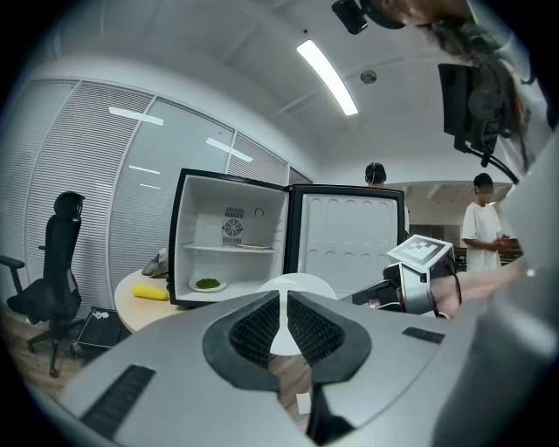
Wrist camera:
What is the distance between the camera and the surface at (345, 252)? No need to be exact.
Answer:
It's roughly 16 inches from the lens.
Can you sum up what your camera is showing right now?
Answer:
A black two-jawed gripper points towards a small open fridge on a table in an office-like room, with people on the right and a black office chair on the left.
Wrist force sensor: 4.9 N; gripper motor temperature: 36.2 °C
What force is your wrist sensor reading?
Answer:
My wrist force sensor reads 4.9 N.
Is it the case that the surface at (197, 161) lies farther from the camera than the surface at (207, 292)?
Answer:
yes
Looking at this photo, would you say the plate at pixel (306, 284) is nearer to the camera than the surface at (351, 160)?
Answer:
yes
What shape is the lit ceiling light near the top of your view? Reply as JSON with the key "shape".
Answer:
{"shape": "long rectangle"}
